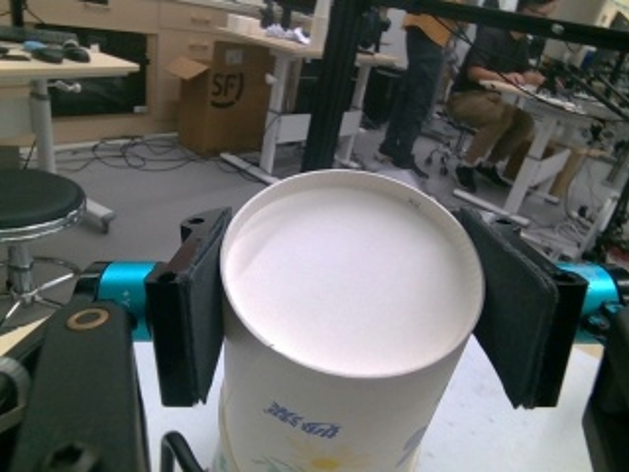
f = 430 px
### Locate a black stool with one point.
(2, 203)

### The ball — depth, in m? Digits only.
No ball visible.

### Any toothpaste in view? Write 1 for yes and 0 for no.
0

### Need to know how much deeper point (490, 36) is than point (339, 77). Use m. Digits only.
1.41

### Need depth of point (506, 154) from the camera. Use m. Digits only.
2.96

